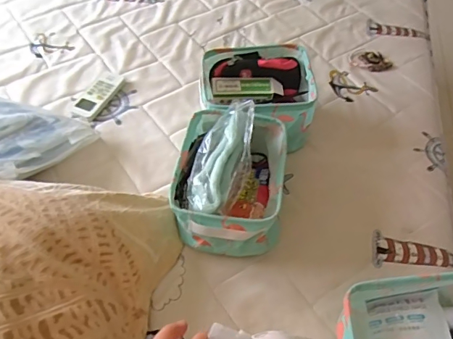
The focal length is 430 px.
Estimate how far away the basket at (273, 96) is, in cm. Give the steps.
Opposite edges: (200, 97), (317, 97)
Physical size parallel to the image plane ~ 22.6 cm
Size in pixels = 317 - 200 = 117 px
Depth = focal length * physical size / size in pixels = 430 * 22.6 / 117 = 83.1 cm
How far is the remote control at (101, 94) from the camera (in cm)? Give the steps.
Opposite edges: (119, 75), (78, 117)
Physical size parallel to the image plane ~ 12.2 cm
Size in pixels = sqrt((119 - 78)**2 + (117 - 75)**2) = 59 px
Depth = focal length * physical size / size in pixels = 430 * 12.2 / 59 = 88.9 cm
